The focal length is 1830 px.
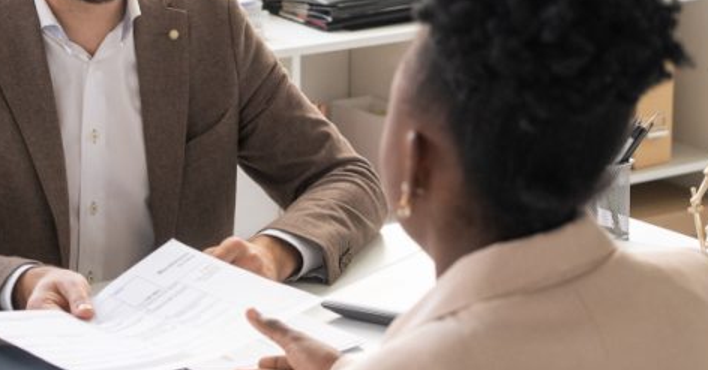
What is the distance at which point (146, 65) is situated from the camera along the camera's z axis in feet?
8.18

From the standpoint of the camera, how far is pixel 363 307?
2163 millimetres

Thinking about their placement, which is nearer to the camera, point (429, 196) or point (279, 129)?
point (429, 196)

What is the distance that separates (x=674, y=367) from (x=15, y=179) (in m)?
1.33

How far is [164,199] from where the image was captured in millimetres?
2508

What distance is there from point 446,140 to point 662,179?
301 cm

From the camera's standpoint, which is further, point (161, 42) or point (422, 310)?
point (161, 42)

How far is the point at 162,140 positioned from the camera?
2.49 meters

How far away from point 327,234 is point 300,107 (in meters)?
0.33

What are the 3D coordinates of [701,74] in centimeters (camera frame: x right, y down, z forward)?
(78, -25, 409)

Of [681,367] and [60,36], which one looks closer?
[681,367]

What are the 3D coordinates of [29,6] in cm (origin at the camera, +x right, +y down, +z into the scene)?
(-43, -24, 242)

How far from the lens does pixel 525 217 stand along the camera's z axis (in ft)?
4.03

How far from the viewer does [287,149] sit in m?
2.57

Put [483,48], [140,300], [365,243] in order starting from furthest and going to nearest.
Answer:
[365,243] → [140,300] → [483,48]

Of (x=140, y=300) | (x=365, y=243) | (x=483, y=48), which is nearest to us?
(x=483, y=48)

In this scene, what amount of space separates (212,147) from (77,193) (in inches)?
7.7

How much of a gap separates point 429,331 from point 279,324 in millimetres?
504

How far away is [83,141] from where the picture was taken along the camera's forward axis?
2483 millimetres

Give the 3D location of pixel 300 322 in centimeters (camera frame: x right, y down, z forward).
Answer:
(-6, 16, 212)

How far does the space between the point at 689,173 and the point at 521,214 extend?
2965mm

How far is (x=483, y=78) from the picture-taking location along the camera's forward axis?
1175 millimetres

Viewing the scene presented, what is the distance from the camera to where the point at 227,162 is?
8.36 feet
